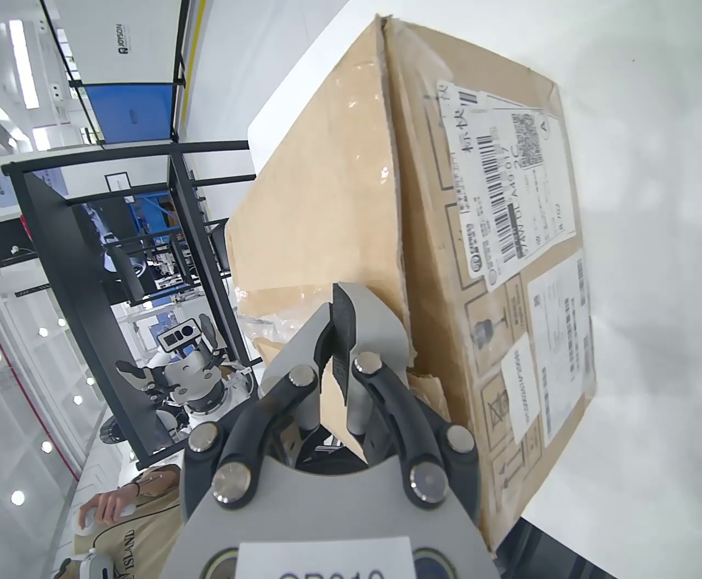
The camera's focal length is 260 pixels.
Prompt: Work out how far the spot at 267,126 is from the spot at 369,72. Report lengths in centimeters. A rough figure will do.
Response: 52

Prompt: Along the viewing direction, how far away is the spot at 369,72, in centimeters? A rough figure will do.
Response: 8

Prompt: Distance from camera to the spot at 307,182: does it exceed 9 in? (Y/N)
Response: N.

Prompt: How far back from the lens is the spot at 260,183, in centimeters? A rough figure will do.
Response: 19

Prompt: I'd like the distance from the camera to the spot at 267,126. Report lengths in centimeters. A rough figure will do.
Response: 52

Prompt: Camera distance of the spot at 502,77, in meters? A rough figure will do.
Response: 0.12

